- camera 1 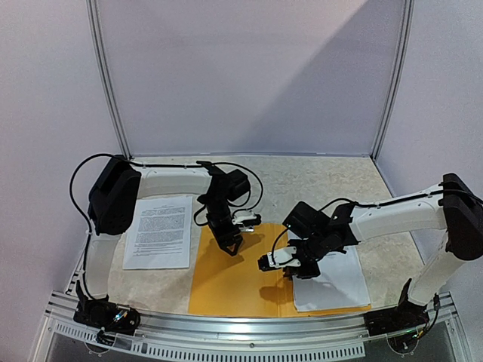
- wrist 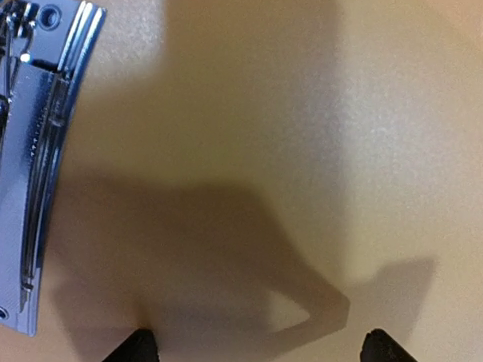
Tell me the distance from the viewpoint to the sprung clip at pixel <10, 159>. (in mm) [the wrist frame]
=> It's 64 mm away.
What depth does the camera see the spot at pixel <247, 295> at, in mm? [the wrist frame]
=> Estimated at 90 mm.
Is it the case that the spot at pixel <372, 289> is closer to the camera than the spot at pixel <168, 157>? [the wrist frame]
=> Nope.
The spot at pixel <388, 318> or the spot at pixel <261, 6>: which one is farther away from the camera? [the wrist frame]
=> The spot at pixel <388, 318>, by depth.
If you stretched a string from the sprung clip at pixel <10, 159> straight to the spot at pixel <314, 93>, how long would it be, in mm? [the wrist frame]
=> Estimated: 70 mm.
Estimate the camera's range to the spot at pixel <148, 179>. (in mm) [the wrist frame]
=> Depth: 75 mm.
